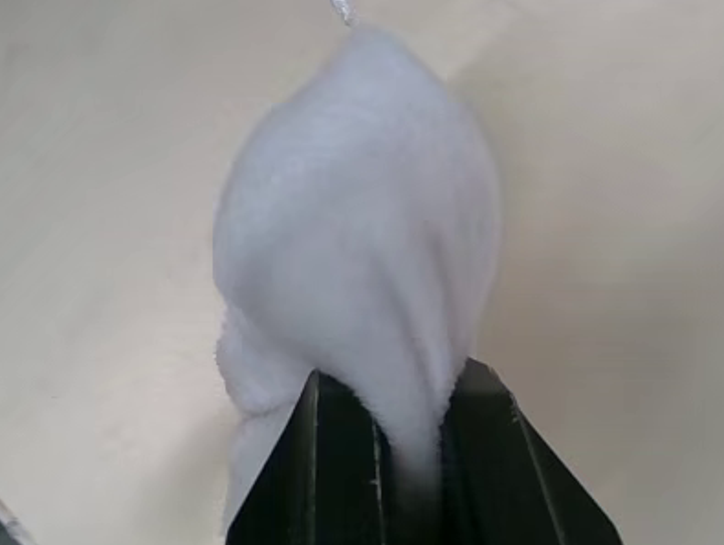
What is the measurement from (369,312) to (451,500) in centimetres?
2.0

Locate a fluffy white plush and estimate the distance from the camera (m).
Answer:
[358, 219], 0.077 m

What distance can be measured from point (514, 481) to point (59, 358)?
5.47 inches

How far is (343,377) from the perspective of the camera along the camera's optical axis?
0.074 metres

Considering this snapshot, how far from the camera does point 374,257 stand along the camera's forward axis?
0.076m

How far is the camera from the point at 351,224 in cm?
7.7

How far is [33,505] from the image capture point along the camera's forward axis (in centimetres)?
16.9

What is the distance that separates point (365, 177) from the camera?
81 millimetres

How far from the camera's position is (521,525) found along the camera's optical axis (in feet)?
0.208

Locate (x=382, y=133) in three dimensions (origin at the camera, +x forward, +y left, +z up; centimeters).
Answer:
(8.7, -0.2, 1.6)

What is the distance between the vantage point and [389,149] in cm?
8.5

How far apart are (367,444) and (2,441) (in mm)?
140

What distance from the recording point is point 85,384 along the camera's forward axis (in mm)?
171

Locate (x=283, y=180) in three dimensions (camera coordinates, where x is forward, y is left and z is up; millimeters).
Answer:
(81, 9, 10)
